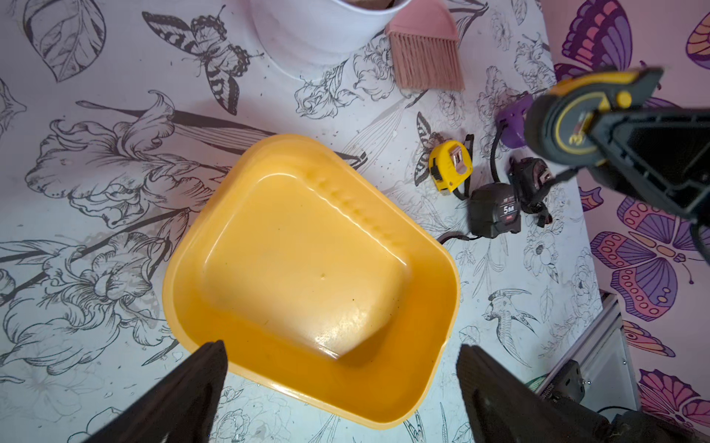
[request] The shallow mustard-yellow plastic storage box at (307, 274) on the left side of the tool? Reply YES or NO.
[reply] YES
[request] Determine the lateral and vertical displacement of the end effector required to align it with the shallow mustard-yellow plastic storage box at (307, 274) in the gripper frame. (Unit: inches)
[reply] Shift 1.5 in left and 2.9 in down.
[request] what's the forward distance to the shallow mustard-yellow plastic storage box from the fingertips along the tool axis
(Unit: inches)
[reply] Still 5.4 in.
